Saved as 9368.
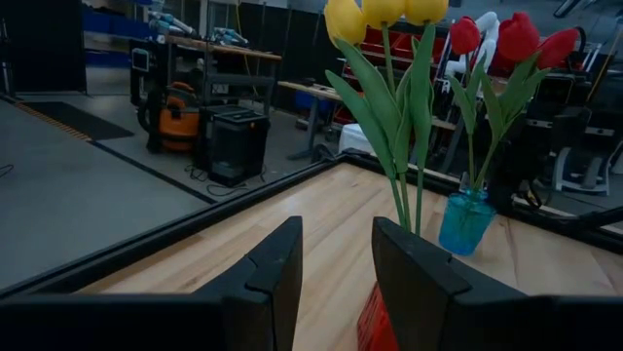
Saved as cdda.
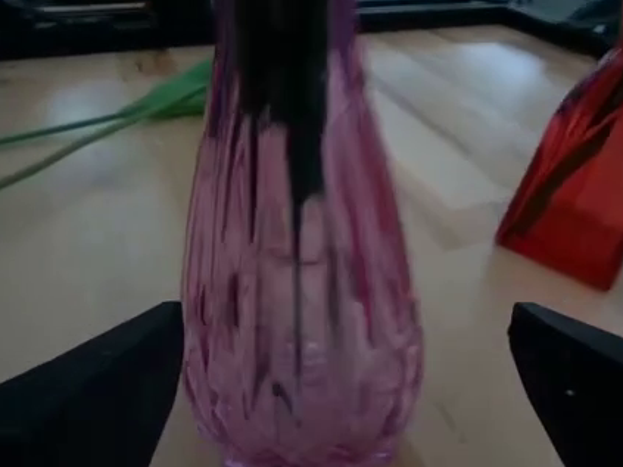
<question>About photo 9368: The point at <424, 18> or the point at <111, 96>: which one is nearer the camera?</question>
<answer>Between the point at <424, 18> and the point at <111, 96>, the lens is nearest to the point at <424, 18>.</answer>
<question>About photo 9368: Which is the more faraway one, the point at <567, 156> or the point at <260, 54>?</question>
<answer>Depth comparison of the point at <567, 156> and the point at <260, 54>: the farther is the point at <260, 54>.</answer>
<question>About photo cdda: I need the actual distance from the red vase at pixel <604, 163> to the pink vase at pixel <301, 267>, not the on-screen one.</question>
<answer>A straight line from the red vase at pixel <604, 163> to the pink vase at pixel <301, 267> would be 0.15 m long.</answer>
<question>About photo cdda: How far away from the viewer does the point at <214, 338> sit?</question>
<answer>The z-distance from the camera to the point at <214, 338> is 0.11 m.</answer>
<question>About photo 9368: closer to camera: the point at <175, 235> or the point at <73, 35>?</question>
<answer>Out of the point at <175, 235> and the point at <73, 35>, closest to the camera is the point at <175, 235>.</answer>
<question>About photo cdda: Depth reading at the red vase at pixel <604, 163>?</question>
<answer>The red vase at pixel <604, 163> is at a depth of 0.18 m.</answer>
